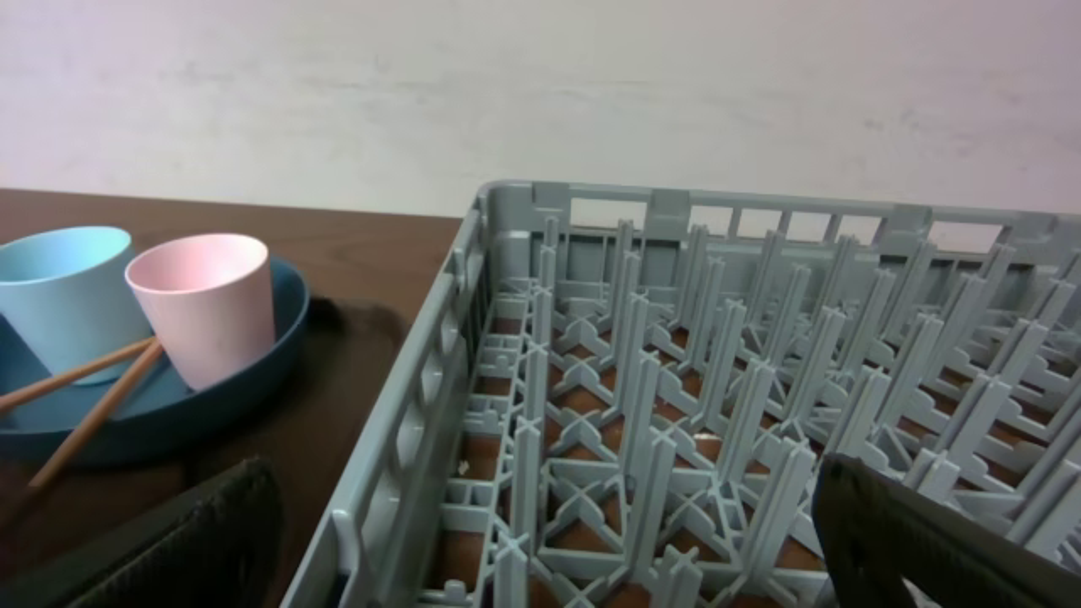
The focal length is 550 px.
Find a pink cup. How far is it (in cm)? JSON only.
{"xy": [193, 303], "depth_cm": 29.3}
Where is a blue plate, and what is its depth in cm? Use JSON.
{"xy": [166, 416], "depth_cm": 27.9}
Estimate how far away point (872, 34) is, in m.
0.478
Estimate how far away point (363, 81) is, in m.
0.543
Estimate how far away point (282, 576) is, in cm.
24.8
